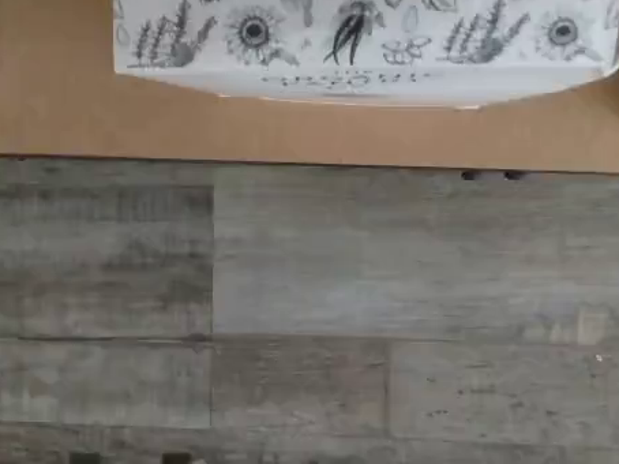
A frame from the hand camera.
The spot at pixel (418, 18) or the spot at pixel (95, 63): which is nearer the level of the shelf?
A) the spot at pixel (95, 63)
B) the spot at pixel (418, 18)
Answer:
A
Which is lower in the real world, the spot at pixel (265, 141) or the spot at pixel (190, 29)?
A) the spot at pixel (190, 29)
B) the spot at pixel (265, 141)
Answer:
B
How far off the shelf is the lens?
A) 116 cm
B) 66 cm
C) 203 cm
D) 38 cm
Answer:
D
